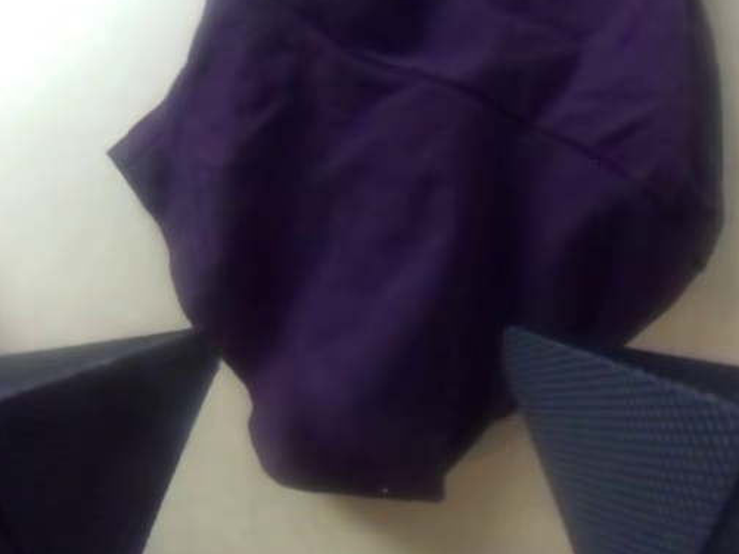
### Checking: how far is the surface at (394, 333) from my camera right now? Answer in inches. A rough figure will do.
5

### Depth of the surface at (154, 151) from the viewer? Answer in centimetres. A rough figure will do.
13

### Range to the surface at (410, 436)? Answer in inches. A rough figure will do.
5

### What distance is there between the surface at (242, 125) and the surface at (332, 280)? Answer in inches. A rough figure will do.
2

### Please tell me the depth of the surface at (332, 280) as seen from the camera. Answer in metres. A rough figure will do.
0.13

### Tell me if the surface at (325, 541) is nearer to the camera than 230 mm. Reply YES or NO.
YES

